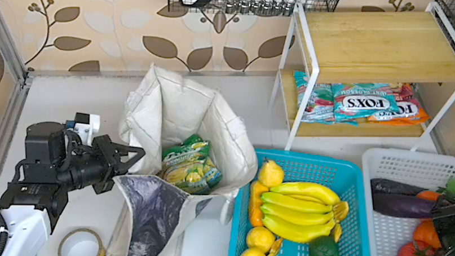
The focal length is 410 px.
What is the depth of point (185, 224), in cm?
82.2
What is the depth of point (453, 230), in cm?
75.2
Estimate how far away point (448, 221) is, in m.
0.763
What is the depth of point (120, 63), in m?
1.240
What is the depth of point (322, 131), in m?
0.894
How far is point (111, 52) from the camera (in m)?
1.206
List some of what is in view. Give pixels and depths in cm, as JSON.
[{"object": "white canvas tote bag", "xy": [199, 154], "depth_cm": 91.1}, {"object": "green avocado", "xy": [323, 252], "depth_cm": 82.8}, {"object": "white wooden two-tier shelf", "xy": [343, 73], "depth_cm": 77.5}, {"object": "orange mango", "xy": [257, 188], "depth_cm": 93.9}, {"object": "dark eggplant", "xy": [378, 186], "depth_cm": 94.8}, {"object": "teal plastic basket", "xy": [342, 172], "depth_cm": 91.2}]
